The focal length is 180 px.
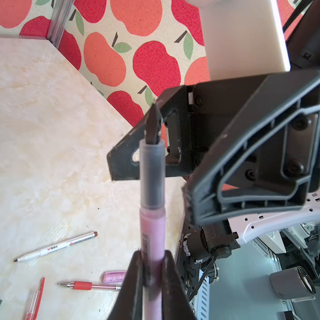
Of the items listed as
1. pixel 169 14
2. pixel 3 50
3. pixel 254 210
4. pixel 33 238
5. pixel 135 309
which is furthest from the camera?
pixel 169 14

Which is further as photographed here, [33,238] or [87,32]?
[87,32]

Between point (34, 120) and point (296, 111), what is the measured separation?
475mm

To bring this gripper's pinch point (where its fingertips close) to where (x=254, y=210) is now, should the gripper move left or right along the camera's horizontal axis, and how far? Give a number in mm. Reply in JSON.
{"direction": "right", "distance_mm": 49}

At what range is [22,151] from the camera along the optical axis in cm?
34.2

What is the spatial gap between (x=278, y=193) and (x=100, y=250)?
342mm

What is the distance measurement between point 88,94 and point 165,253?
23.83 inches

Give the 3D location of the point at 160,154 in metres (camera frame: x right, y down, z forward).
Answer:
(0.000, -0.002, 0.068)

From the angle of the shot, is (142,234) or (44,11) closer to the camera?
(142,234)

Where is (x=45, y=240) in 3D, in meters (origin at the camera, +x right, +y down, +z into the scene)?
(-0.192, 0.126, 0.294)

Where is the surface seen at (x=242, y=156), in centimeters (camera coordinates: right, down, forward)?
(3.2, -0.1, 7.3)

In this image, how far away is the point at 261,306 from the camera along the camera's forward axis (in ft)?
1.967

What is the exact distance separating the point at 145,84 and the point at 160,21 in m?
0.182

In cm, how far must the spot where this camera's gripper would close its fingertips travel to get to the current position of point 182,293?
3.2

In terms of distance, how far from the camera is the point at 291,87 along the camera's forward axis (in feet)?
0.260

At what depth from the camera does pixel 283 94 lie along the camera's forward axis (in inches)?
3.07

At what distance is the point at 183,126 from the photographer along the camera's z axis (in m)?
0.135

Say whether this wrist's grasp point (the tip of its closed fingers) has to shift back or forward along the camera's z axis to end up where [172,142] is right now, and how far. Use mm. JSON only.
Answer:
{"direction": "forward", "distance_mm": 45}

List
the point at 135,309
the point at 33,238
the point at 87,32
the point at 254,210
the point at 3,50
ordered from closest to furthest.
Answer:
the point at 135,309 → the point at 254,210 → the point at 33,238 → the point at 3,50 → the point at 87,32

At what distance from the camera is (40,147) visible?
372 mm

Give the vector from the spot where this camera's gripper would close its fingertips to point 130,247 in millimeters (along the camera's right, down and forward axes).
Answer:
(-60, 131, 299)

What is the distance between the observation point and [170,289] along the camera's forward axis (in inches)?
2.69

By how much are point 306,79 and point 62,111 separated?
514mm

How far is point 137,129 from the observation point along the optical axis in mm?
103

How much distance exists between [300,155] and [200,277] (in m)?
0.487

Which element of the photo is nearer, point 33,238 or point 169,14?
point 33,238

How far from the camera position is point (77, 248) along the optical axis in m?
0.321
